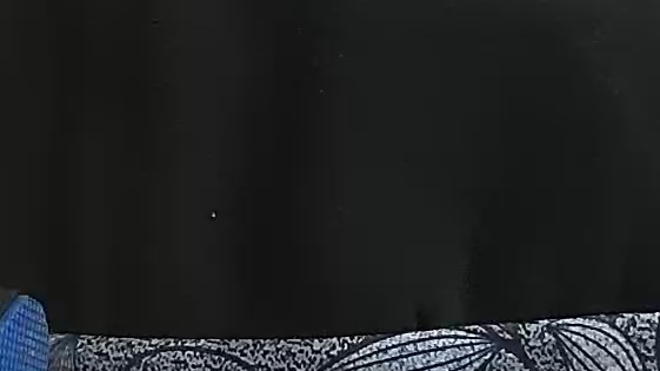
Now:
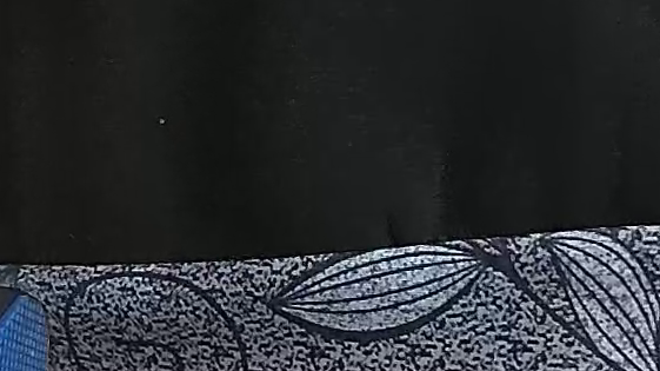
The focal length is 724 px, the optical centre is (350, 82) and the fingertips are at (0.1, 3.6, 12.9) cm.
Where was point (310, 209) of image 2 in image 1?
[349, 297]
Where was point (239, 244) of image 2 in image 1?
[282, 325]
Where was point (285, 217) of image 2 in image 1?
[326, 303]
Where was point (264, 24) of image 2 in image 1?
[313, 134]
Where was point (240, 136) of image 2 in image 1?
[288, 232]
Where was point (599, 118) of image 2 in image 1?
[607, 223]
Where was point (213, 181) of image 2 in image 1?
[261, 270]
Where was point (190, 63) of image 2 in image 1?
[243, 165]
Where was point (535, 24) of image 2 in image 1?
[557, 141]
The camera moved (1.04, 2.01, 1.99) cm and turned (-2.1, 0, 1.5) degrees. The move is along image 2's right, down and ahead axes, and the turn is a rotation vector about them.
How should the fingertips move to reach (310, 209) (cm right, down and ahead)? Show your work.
Match in image 1: (349, 297)
Lens distortion: too large to triangulate
Depth ≈ 16.7 cm
Right of the camera = (x - centre x) × depth / focal length = (310 - 350) × 16.7 / 724 = -0.9 cm
Down from the camera = (y - centre y) × depth / focal length = (209 - 82) × 16.7 / 724 = 2.9 cm
From the fingertips = (right, down, depth) - fingertips = (-0.9, 2.9, 16.7) - (0.1, 3.6, 12.9) = (-1.0, -0.7, 3.8) cm
Would closing now pinch that exact spot? no
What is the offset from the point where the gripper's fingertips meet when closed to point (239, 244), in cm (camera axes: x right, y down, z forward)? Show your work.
Match in image 1: (282, 325)
Lens distortion: too large to triangulate
Depth ≈ 17.0 cm
Right of the camera = (x - centre x) × depth / focal length = (239 - 350) × 17.0 / 724 = -2.6 cm
Down from the camera = (y - centre y) × depth / focal length = (244 - 82) × 17.0 / 724 = 3.8 cm
From the fingertips = (right, down, depth) - fingertips = (-2.6, 3.8, 17.0) - (0.1, 3.6, 12.9) = (-2.7, 0.2, 4.1) cm
Would closing now pinch that exact spot? no
